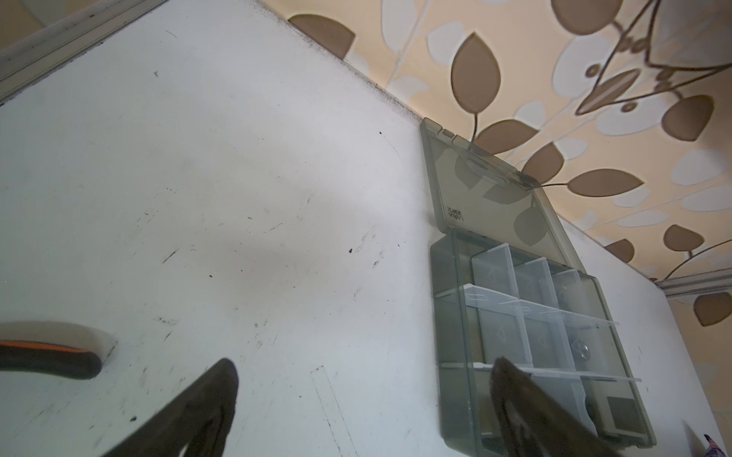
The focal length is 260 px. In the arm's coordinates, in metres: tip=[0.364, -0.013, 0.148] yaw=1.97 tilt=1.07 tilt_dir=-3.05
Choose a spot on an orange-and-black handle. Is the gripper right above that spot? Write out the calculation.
Orange-and-black handle: pixel (74, 359)
Spot straight below the gripper: (281, 379)
Gap right in the image: about -0.120 m
Gap up in the image: about 0.008 m
Image right, in the arm's axes = (cos(yaw), sin(yaw)) = (cos(1.97), sin(1.97)) = (-0.389, 0.921)
Image up, in the arm's axes = (-sin(yaw), cos(yaw)) = (-0.921, -0.389)
Move = gap right * image right + gap up * image up = -0.120 * (-0.389, 0.921) + 0.008 * (-0.921, -0.389) = (0.039, -0.114) m
Goal = tip + move = (0.364, -0.013) + (0.039, -0.114) = (0.403, -0.127) m
Distance to move = sqrt(0.039^2 + (-0.114)^2) = 0.120 m
Lined up (within 0.02 m)? 0.120 >= 0.02, so no
